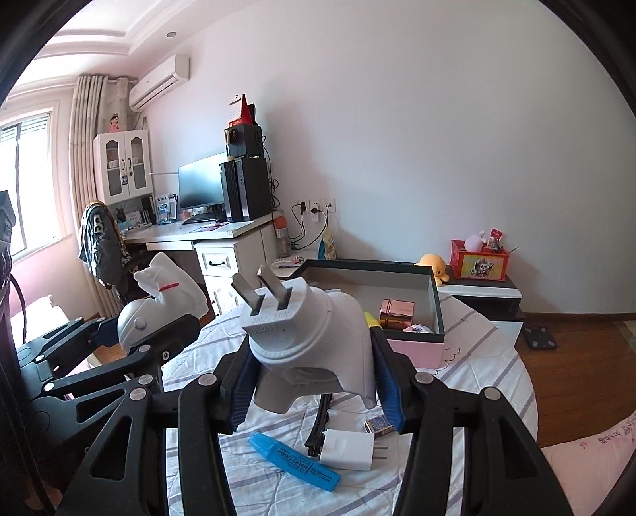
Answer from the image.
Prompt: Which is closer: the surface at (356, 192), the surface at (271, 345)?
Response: the surface at (271, 345)

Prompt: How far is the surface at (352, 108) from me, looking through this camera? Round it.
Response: 4 feet

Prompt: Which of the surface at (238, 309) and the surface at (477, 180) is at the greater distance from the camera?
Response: the surface at (477, 180)

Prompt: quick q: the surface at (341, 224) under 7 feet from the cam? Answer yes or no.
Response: yes

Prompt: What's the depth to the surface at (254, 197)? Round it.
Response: 5 feet

